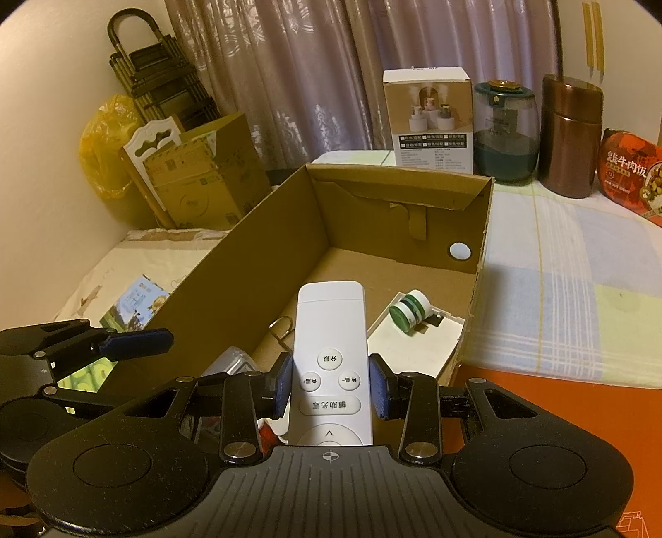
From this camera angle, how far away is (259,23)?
1.061m

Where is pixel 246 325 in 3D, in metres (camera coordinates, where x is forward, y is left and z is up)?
(0.312, 0.087, -0.041)

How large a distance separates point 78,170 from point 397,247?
1.526 meters

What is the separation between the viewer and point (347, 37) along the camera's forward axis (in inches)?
40.04

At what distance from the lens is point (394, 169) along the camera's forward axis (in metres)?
0.285

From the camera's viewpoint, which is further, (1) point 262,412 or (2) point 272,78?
(2) point 272,78

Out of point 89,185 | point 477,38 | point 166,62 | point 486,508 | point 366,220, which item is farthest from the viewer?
point 166,62

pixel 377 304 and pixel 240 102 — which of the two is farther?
pixel 240 102

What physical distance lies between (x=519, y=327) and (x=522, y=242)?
0.138m

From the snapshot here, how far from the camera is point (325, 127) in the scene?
1.457m

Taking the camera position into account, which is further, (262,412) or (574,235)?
(574,235)

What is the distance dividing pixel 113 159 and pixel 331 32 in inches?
43.97

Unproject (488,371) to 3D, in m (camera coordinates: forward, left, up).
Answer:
(0.254, -0.147, -0.080)

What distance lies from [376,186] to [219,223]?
979 millimetres

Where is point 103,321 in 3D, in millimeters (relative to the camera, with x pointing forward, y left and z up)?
(710, 649, -102)

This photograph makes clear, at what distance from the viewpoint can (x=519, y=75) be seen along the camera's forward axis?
2.873ft

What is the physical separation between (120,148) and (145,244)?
45.5 centimetres

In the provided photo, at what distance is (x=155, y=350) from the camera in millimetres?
188

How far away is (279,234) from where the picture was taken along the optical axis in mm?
331

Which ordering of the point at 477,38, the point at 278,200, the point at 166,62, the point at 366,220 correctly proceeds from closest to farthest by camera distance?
1. the point at 278,200
2. the point at 366,220
3. the point at 477,38
4. the point at 166,62

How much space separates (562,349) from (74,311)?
1.602 m

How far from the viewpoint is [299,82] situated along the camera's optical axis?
129.8 cm

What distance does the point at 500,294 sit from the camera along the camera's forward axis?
1.009 feet
